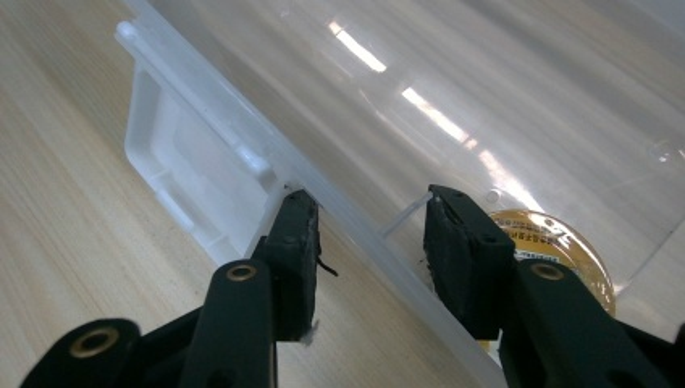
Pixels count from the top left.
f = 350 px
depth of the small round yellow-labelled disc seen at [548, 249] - 128 millimetres
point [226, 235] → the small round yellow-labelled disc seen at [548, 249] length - 145 millimetres
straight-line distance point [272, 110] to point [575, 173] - 165 millimetres
